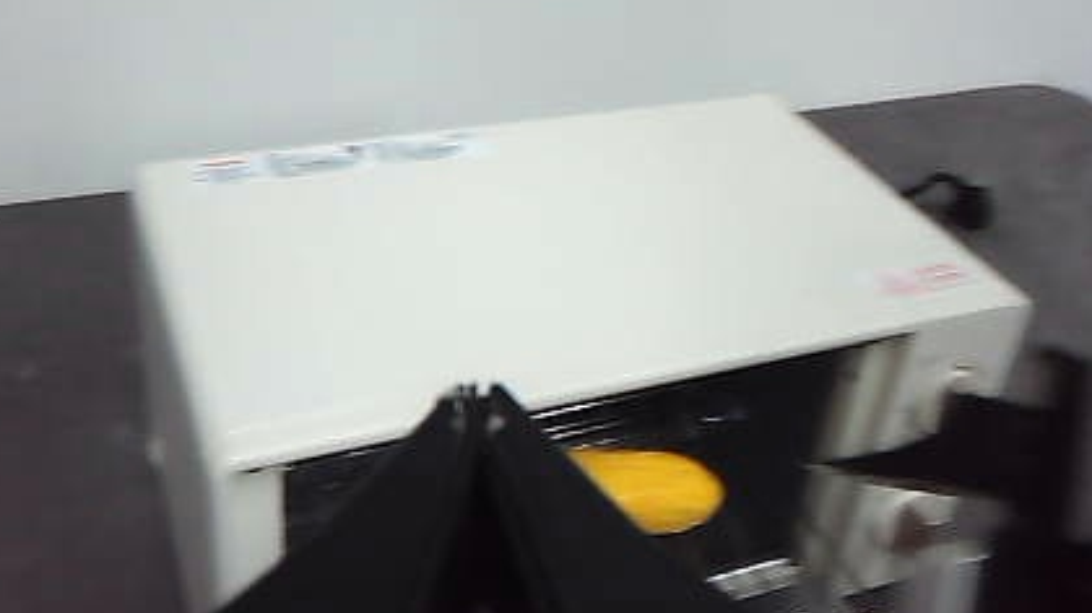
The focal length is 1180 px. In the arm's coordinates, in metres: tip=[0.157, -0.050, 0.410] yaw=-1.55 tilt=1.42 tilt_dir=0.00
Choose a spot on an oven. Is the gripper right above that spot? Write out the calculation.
Oven: pixel (536, 237)
Where the gripper would land: below the image
Error right in the image ≈ 0.044 m
Error up in the image ≈ 0.360 m
Image right, in the arm's axes = (cos(yaw), sin(yaw)) = (cos(-1.55), sin(-1.55)) = (0.021, -1.000)
Image up, in the arm's axes = (-sin(yaw), cos(yaw)) = (1.000, 0.021)
Move = error right × image right + error up × image up = 0.044 × (0.021, -1.000) + 0.360 × (1.000, 0.021) = (0.361, -0.036) m
Goal = tip + move = (0.157, -0.050) + (0.361, -0.036) = (0.518, -0.086) m
Length of the move = √(0.361² + (-0.036)²) = 0.363 m
Lined up (within 0.02 m)? 0.363 ≥ 0.02, so no
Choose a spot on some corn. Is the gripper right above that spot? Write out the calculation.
Corn: pixel (648, 487)
Where the gripper would land: below the image
Error right in the image ≈ 0.102 m
Error up in the image ≈ 0.301 m
Image right, in the arm's axes = (cos(yaw), sin(yaw)) = (cos(-1.55), sin(-1.55)) = (0.021, -1.000)
Image up, in the arm's axes = (-sin(yaw), cos(yaw)) = (1.000, 0.021)
Move = error right × image right + error up × image up = 0.102 × (0.021, -1.000) + 0.301 × (1.000, 0.021) = (0.303, -0.096) m
Goal = tip + move = (0.157, -0.050) + (0.303, -0.096) = (0.460, -0.146) m
Length of the move = √(0.303² + (-0.096)²) = 0.318 m
Lined up (within 0.02 m)? 0.318 ≥ 0.02, so no
